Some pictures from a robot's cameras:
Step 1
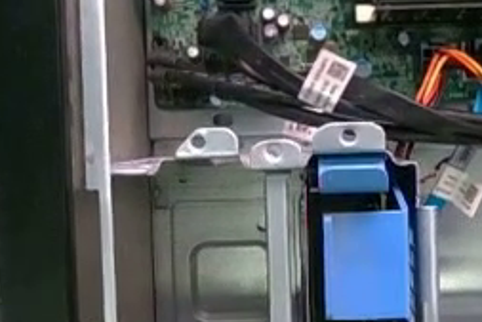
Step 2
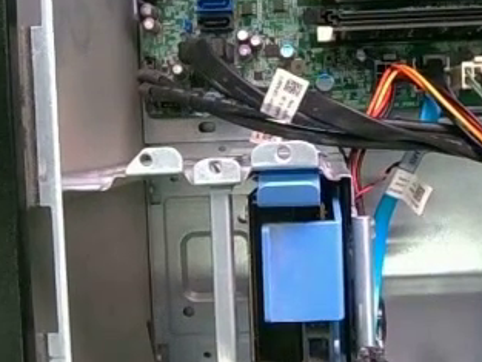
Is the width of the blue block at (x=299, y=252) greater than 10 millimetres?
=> yes
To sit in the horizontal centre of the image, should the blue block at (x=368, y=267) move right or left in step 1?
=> left
